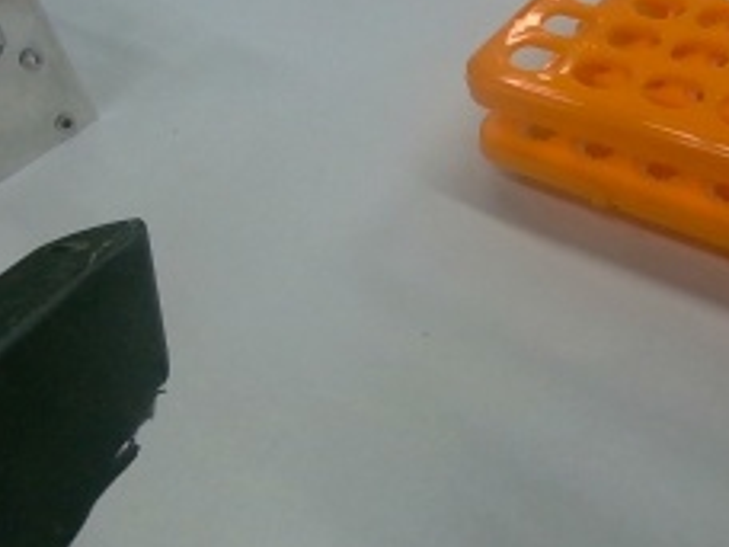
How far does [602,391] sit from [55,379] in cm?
14.9

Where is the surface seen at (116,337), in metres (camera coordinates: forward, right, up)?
(0.082, -0.028, -0.007)

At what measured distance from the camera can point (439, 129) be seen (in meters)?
0.274

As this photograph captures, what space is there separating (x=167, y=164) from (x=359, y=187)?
3.25 inches

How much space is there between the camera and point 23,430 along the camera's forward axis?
0.068m

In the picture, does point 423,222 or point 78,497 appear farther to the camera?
point 423,222

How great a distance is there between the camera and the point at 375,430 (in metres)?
0.190

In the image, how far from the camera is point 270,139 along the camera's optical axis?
28.8cm

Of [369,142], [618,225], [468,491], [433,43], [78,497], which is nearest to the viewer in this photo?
[78,497]

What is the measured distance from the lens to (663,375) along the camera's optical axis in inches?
7.27

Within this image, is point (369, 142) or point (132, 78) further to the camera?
point (132, 78)

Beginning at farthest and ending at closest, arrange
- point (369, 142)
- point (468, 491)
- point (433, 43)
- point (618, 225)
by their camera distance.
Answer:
point (433, 43), point (369, 142), point (618, 225), point (468, 491)

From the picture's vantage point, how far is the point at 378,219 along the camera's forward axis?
0.246m

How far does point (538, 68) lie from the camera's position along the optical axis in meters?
0.212

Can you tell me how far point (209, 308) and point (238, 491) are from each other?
6.6cm

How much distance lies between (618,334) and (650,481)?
0.045 m

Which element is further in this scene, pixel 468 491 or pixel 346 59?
pixel 346 59

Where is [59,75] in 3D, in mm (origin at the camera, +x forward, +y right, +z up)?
(298, -124, 82)

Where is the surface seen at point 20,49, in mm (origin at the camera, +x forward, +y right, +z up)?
(283, -132, 87)

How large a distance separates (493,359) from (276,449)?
6.5 centimetres

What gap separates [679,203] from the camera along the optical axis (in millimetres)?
194

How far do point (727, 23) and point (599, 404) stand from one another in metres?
0.134

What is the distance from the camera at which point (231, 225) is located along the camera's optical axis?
256 millimetres
